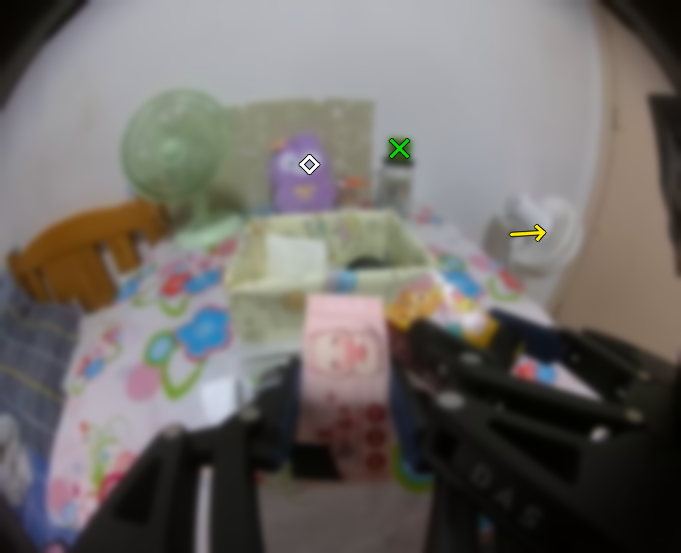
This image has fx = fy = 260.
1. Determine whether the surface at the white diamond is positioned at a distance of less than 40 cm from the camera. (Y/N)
N
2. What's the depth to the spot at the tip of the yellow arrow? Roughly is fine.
61 cm
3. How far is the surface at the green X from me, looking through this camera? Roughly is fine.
49 cm
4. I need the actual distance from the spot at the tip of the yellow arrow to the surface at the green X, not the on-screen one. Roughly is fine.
52 cm
